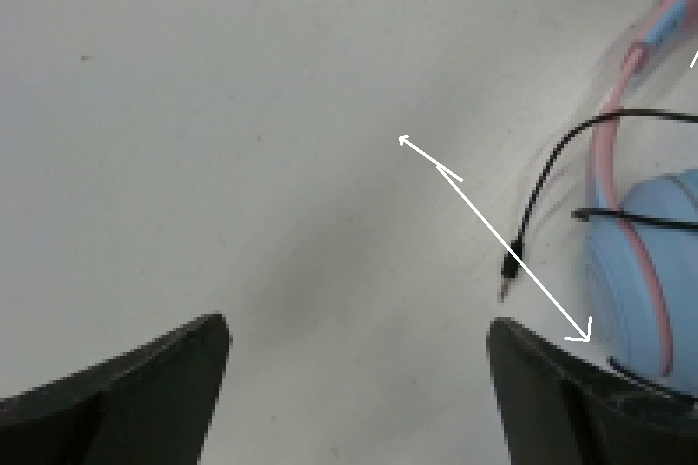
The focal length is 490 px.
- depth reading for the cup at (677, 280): 17.4 cm
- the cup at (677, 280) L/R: right
